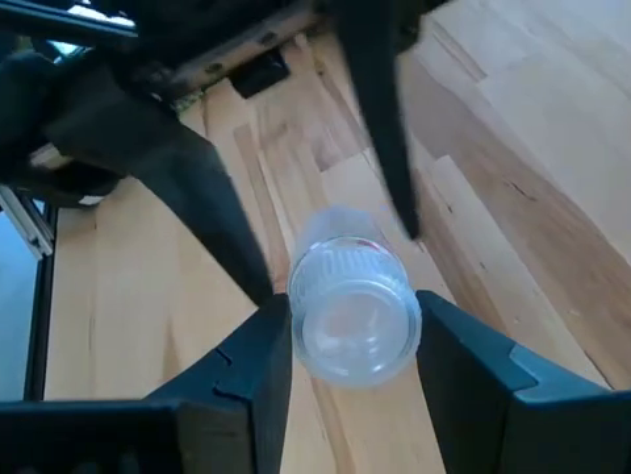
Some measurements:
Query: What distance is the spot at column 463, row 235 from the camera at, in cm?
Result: about 26.4 cm
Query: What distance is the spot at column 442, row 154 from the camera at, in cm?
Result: about 29.7 cm
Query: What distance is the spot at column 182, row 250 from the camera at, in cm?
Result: about 34.9 cm
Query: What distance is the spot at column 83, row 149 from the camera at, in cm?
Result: about 13.3 cm
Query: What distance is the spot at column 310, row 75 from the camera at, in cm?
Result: about 39.1 cm
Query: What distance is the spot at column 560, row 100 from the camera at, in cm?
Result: about 28.2 cm
